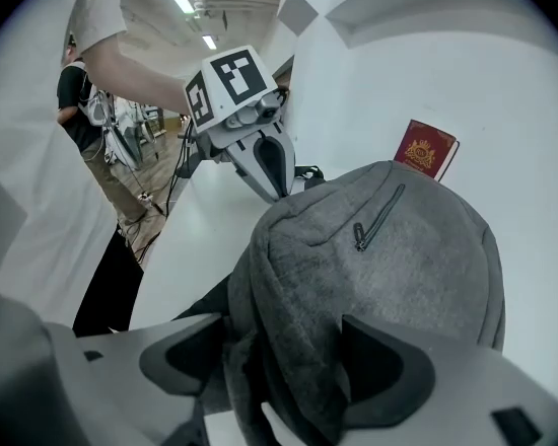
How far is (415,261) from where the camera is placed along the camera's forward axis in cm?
13.6

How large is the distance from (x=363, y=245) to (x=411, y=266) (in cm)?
6.0

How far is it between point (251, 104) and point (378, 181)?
239mm

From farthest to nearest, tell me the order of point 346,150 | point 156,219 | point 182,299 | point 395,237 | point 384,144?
1. point 156,219
2. point 346,150
3. point 384,144
4. point 395,237
5. point 182,299

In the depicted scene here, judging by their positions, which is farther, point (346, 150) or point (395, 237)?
point (346, 150)

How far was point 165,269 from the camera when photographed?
0.14 metres

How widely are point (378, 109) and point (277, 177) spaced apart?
2.022ft

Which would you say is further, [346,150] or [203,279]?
[346,150]

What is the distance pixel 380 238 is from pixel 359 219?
3.8 cm

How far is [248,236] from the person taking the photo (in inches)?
7.50

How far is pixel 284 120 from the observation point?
3.588ft

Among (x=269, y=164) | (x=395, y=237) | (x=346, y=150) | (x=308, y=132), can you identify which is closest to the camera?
(x=395, y=237)

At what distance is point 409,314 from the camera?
0.11 meters

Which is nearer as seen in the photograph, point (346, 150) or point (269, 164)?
point (269, 164)

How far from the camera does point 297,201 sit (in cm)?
17.5

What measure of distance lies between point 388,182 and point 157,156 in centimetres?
368.1

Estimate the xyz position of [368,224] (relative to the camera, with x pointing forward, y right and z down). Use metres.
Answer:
(0.183, 0.117, 0.000)

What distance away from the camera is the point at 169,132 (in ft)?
12.14

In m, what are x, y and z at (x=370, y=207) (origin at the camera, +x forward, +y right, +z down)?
(0.206, 0.134, -0.025)

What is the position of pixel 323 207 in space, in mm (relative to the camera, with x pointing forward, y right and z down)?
(188, 55, -20)

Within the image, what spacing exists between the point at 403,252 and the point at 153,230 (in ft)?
5.37

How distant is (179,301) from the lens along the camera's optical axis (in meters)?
0.12

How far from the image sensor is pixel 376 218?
7.39 inches
